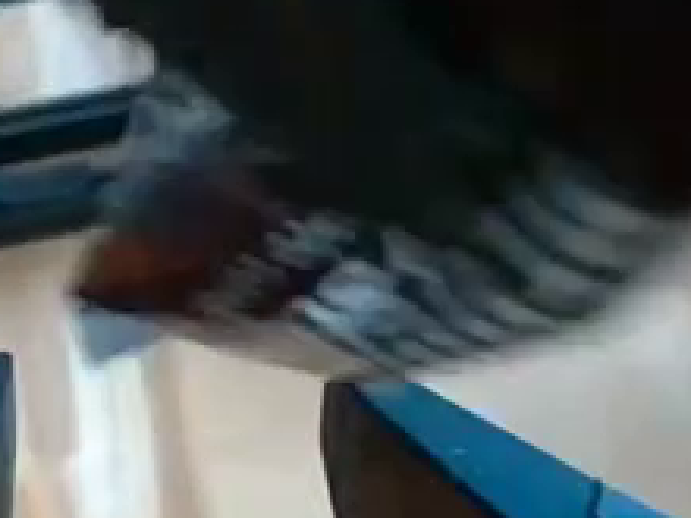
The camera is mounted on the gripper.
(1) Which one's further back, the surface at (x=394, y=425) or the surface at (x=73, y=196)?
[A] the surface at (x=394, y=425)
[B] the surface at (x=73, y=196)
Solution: B
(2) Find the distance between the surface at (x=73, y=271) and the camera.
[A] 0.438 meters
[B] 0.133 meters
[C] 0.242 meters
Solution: A
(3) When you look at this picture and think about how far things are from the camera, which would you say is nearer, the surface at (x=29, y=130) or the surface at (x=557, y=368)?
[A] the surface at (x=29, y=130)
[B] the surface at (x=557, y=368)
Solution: B
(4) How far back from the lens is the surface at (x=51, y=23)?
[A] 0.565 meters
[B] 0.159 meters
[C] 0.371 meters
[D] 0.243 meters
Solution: A
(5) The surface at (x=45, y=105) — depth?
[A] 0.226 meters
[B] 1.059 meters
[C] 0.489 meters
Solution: C
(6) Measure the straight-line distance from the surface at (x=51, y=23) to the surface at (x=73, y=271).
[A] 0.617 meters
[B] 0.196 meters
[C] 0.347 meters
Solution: B
